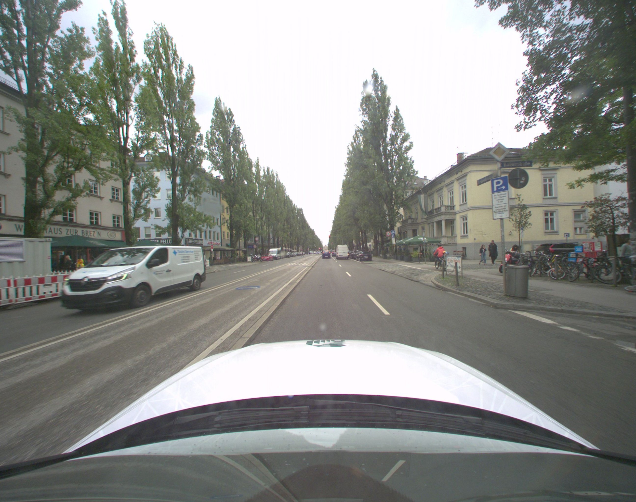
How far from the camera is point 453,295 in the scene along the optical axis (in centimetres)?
772

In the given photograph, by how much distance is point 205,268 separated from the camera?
11216 mm

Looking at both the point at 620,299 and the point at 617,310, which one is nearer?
the point at 617,310

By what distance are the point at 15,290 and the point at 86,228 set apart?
1822 centimetres

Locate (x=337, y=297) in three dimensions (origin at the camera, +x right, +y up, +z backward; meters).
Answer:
(0.50, -1.52, -7.65)

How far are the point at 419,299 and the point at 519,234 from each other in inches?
1036

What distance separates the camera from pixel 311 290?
924cm

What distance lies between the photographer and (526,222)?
21691 mm

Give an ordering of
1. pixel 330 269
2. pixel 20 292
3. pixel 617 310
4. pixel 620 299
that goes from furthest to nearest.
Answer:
pixel 330 269 → pixel 20 292 → pixel 620 299 → pixel 617 310

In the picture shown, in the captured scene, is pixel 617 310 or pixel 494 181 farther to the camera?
pixel 494 181

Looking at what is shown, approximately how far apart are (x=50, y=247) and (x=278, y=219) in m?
60.3

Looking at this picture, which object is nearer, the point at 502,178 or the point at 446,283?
the point at 502,178

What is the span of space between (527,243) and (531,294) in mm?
24634

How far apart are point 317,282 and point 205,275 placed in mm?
5314

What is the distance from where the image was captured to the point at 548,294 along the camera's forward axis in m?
7.15

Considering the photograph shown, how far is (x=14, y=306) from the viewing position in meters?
8.27

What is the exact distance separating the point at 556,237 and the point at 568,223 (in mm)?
1869

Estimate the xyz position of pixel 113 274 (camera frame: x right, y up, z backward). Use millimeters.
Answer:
(-6239, -723, -7121)

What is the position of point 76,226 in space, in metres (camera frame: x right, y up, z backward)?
(-21.61, 2.04, -20.91)

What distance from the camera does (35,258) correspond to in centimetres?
926

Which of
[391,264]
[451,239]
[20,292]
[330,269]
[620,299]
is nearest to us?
[620,299]

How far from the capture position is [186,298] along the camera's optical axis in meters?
7.76

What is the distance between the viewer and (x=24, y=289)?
875cm
